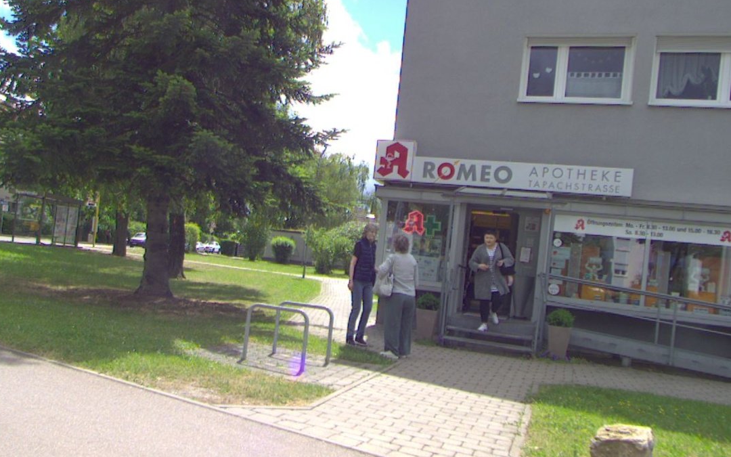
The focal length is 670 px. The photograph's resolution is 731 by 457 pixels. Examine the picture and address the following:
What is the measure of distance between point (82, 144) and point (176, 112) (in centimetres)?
286

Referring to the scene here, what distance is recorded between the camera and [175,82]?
10006mm

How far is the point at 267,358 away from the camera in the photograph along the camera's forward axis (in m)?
8.04

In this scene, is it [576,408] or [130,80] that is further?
[130,80]

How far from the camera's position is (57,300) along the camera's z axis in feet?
35.4

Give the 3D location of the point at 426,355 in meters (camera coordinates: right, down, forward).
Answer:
(0.91, 1.85, 10.22)

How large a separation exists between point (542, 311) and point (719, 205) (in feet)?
14.2

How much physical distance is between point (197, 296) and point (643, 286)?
9.72 metres

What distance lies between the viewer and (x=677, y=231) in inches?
503

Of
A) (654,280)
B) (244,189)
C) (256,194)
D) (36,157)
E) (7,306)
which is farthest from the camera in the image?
(654,280)

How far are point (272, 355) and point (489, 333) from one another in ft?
15.0

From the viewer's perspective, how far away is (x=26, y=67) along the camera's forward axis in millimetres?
11538

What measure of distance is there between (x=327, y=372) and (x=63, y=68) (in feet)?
25.6

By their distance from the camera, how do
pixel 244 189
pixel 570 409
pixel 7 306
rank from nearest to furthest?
pixel 570 409 < pixel 7 306 < pixel 244 189

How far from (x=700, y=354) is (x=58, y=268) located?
16.1 metres

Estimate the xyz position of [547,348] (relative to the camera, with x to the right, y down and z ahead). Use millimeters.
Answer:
(3024, 1944, 11540)

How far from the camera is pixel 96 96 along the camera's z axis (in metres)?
11.2

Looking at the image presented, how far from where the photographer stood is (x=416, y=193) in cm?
1369

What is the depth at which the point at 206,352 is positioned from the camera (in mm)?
7883

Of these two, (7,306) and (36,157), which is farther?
(36,157)

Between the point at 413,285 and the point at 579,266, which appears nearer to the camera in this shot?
the point at 413,285

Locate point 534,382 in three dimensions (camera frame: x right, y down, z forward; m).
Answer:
(2.11, 1.88, 8.66)

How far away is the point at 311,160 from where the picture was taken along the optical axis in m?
13.4
